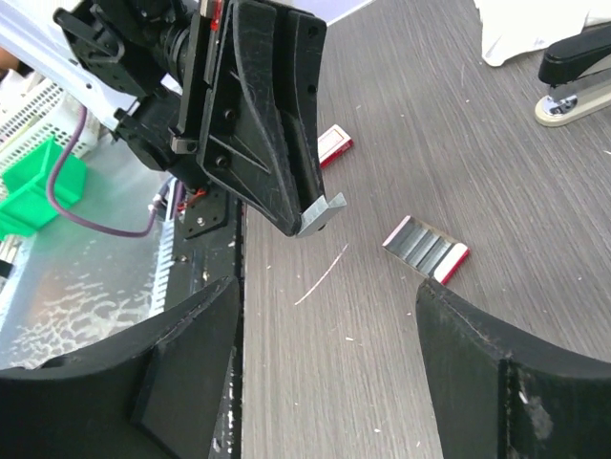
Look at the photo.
Is the surface at <185, 414> or the surface at <336, 65> the nearer one?
the surface at <185, 414>

Along the viewing direction, how far away is the surface at <31, 130>? Use centimeters.
around 79.2 centimeters

The surface at <122, 402> — depth? Use centimeters.
around 7.0 centimeters

Range to the surface at <163, 385>? Use centimeters.
around 8.6 centimeters

If I'm looking through this camera, how far away is the surface at <317, 421>? Use centimeters.
around 33.9 centimeters

Estimate the camera's range to the surface at <322, 28>. Use centimeters.
around 24.1 centimeters

Find the real distance, not the image one, between the surface at <317, 421> and the surface at <185, 414>. Use centimeters.
around 26.9 centimeters

